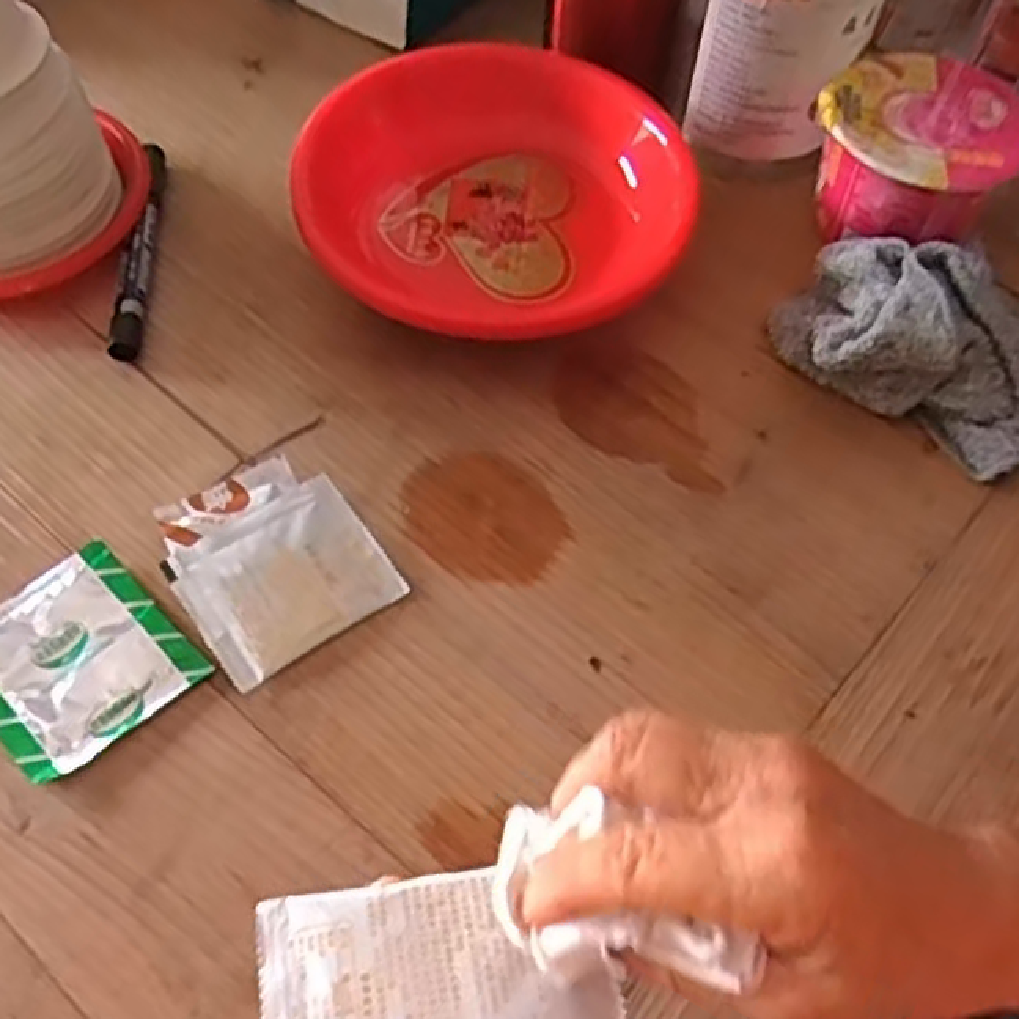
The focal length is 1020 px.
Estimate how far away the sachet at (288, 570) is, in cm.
41.8
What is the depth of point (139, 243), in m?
0.502
